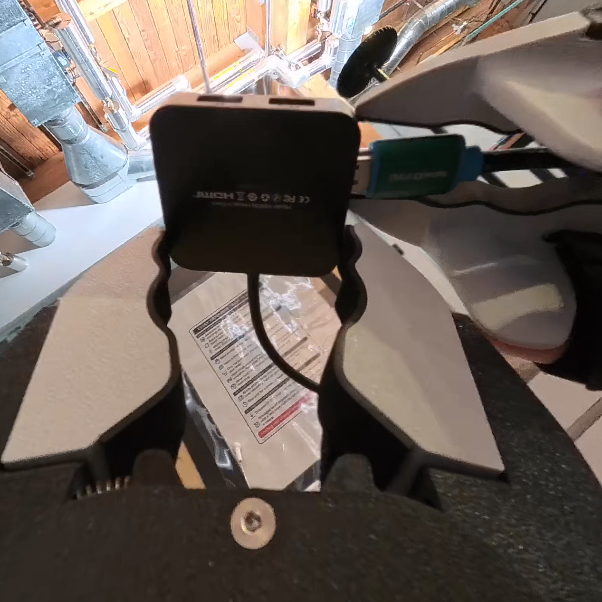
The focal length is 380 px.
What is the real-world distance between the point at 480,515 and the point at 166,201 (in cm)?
10.2

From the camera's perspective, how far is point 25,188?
9.360 feet

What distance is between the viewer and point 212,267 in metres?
0.13

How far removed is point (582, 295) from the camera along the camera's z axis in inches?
4.48

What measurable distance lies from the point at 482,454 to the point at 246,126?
0.286 feet

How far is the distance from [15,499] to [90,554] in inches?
0.65

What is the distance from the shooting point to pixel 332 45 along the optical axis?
9.272ft

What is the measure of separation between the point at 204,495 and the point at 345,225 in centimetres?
8.9

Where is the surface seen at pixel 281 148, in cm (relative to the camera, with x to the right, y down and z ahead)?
(-0.6, -4.2, 10.1)

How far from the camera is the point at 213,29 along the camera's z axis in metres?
2.92

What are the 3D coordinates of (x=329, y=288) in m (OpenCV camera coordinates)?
(0.035, -0.023, 0.533)

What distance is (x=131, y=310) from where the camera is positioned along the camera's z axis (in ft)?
0.28

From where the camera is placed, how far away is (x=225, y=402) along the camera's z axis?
0.49 m

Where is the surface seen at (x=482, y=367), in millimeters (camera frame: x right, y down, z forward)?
(35, 12, 83)

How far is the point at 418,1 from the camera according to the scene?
420.8cm

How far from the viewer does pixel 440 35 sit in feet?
15.78
